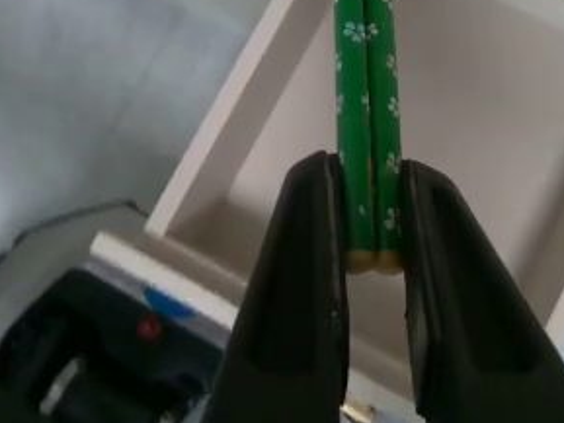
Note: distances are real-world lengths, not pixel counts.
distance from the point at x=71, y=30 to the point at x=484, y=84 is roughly seventy-six centimetres
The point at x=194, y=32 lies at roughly one hundred eight centimetres from the camera.
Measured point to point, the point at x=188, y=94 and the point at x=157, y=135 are nine centimetres apart.
